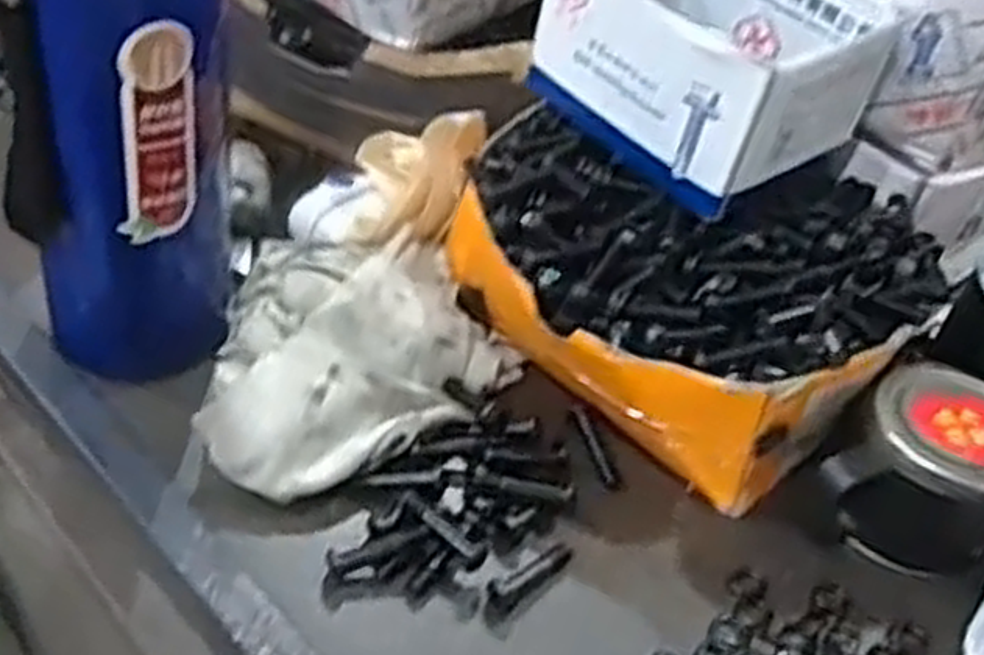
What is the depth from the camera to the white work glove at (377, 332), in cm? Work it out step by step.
Edge pixels: (479, 114), (223, 477)
Actual size across the view ≈ 18.6 cm
Size in the image = sqrt((479 - 223)^2 + (477 - 114)^2) = 444 px
Focal length ≈ 1160 px
Distance from the camera = focal length * actual size / size in the image = 1160 * 18.6 / 444 = 48.6 cm
